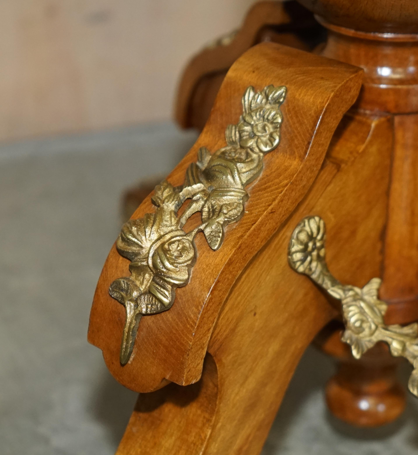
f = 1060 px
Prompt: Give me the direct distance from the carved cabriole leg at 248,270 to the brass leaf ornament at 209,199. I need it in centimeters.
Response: Around 3.8 cm, point to point.

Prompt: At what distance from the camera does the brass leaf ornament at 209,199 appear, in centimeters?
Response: 47.7 cm from the camera.

